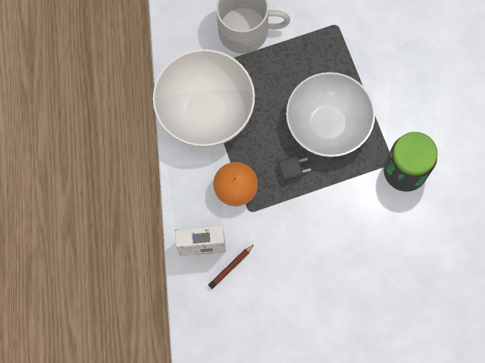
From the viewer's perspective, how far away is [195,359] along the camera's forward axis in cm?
158.8

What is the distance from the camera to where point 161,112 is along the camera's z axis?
1649 millimetres

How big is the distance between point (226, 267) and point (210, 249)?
4.2 cm

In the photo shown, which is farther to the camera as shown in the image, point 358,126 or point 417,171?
point 358,126

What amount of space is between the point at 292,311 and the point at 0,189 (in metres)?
1.115

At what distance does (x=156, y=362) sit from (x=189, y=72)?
92.3cm

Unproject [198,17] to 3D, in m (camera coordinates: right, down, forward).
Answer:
(-0.076, -0.287, 1.734)

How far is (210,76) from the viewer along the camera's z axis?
168.8 cm

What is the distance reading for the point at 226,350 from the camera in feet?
5.220

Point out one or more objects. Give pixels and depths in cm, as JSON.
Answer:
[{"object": "box", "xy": [200, 240], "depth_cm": 155.2}]

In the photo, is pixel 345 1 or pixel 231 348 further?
pixel 345 1

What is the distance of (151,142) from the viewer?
2494 millimetres

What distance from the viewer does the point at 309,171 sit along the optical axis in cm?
166.2

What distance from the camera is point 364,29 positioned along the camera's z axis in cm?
172.5

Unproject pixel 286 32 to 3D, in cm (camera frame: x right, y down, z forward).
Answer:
(7.7, -25.8, 172.5)

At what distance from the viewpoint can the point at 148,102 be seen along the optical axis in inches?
99.21

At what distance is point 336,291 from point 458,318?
7.90 inches
